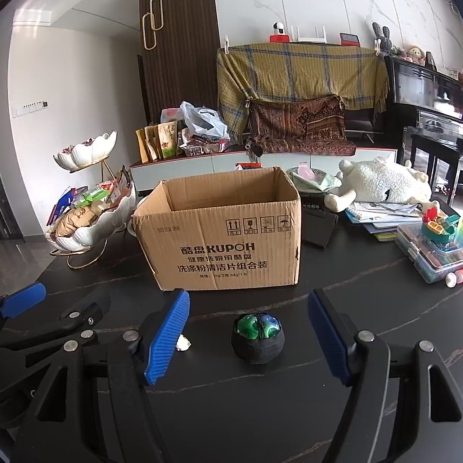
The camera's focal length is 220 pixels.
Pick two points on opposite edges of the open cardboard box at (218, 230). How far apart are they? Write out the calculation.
True span ≈ 20.7 cm
Opposite edges: (213, 173), (224, 290)
Apparent span = √((224 − 213)² + (290 − 173)²) = 118 px
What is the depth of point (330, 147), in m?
1.280
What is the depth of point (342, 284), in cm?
33.2
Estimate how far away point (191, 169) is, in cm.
144.6
